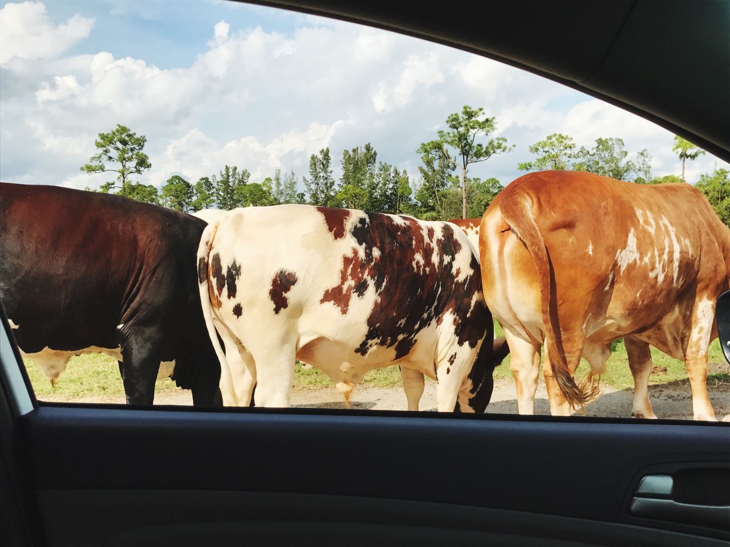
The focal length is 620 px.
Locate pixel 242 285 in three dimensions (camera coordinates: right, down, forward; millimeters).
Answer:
(-428, 41, 2170)

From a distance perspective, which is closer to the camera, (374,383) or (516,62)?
(516,62)

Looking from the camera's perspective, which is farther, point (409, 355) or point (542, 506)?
point (409, 355)

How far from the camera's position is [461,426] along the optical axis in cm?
127

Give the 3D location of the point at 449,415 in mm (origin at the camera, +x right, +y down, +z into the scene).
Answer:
(178, 300, 1313)

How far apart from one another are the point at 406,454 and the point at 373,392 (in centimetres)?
79

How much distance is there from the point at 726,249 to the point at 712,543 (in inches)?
38.8

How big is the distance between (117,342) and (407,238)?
1.07 metres

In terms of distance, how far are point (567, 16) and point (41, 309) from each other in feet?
5.34

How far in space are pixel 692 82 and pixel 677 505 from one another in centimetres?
79

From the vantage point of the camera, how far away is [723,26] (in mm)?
826

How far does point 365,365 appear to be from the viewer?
2.26 m

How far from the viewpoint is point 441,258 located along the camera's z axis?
240cm

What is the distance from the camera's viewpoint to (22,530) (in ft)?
3.77

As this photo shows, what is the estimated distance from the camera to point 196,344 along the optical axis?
2098 millimetres

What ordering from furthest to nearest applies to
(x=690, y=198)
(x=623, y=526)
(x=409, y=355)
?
(x=409, y=355), (x=690, y=198), (x=623, y=526)

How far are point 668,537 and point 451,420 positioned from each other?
0.45m

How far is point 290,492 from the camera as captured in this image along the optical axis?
123 cm

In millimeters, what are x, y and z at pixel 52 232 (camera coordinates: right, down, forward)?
(-953, -124, 1892)

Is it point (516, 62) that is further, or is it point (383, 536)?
point (383, 536)

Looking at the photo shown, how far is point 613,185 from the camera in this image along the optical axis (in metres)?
2.09

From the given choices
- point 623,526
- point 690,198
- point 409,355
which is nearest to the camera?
point 623,526

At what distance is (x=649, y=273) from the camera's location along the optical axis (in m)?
2.14
